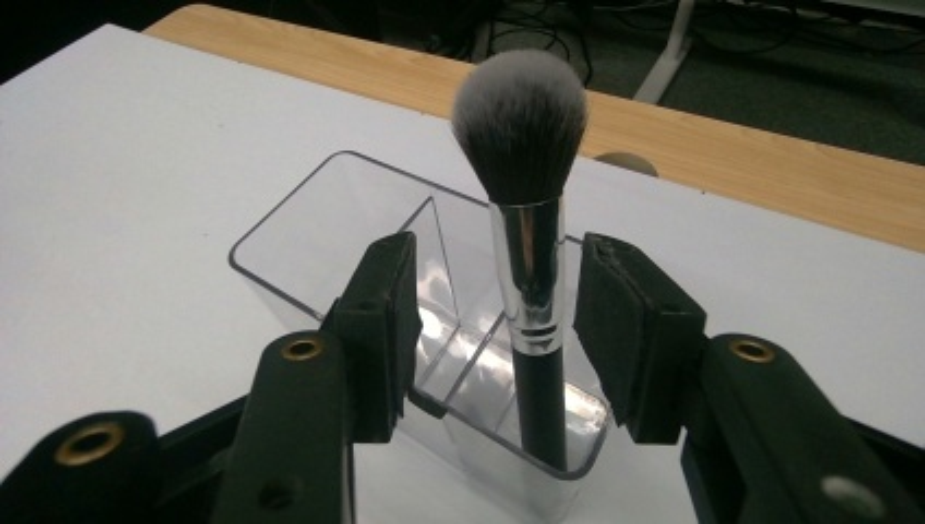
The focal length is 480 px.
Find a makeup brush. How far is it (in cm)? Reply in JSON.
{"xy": [518, 108], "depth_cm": 11.2}
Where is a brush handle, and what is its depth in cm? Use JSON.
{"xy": [537, 367], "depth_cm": 15.3}
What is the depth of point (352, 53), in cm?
45.7
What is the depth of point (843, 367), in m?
0.215
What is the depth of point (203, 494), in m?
0.063
